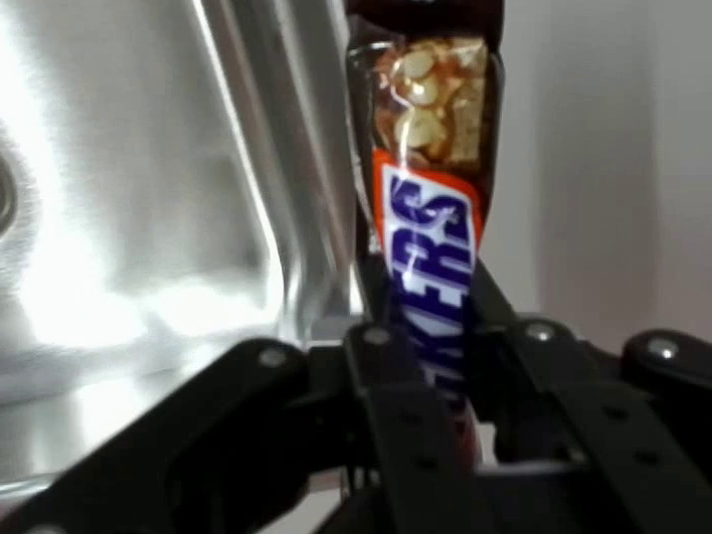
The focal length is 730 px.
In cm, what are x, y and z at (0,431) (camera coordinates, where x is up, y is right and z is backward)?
(-9.3, -20.0, -40.2)

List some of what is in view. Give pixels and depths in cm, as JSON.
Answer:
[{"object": "brown bar", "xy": [427, 100], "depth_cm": 13.8}, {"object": "basin", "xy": [117, 201], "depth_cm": 38.8}]

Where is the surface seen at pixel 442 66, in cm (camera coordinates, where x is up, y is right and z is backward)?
(3.7, 1.6, -13.7)

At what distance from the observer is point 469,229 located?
5.65 inches

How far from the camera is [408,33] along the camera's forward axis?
0.464 feet

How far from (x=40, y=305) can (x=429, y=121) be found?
1.132 ft

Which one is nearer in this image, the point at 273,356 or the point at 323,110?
the point at 273,356

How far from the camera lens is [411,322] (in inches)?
5.75

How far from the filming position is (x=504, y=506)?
9.2cm

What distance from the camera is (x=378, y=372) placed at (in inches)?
4.47

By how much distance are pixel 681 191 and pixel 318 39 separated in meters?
0.15

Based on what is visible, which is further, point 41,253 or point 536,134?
point 41,253

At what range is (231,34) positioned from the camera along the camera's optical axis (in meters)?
0.33

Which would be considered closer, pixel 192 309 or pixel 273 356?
pixel 273 356

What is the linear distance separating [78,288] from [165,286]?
0.170 ft

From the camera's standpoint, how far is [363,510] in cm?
8.9

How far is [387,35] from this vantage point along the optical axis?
0.462 feet

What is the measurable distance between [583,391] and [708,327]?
0.26 m
